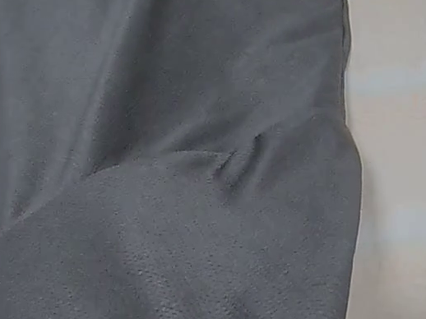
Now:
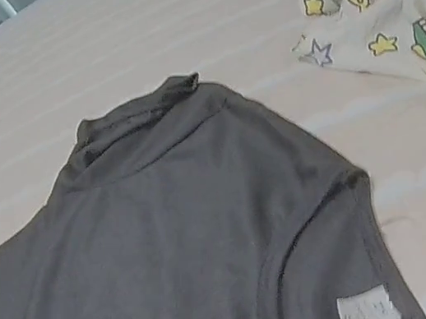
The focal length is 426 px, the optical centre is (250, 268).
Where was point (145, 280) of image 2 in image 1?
out of view
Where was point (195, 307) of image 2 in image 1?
out of view
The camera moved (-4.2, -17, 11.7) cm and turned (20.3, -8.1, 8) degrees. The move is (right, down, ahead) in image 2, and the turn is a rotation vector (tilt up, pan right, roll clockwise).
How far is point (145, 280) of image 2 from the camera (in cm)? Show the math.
Match in image 1: out of view, so can't triangulate
Depth by eye: about 26.4 cm
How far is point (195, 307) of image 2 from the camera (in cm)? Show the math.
Match in image 1: out of view, so can't triangulate
Depth by eye: about 23.8 cm
